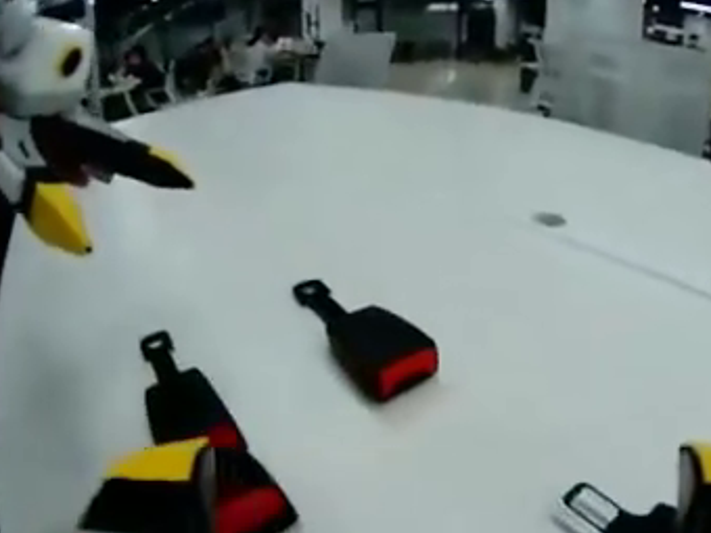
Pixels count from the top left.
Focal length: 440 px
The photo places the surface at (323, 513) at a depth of 20.8 centimetres.
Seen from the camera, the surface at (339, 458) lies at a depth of 23.9 centimetres.
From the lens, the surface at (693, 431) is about 20.9 centimetres away.
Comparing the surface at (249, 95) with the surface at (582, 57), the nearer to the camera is the surface at (582, 57).
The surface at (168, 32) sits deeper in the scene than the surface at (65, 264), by 513.3 centimetres.
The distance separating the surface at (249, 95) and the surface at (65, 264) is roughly 131.1 centimetres.
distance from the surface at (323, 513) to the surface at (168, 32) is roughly 714.0 centimetres
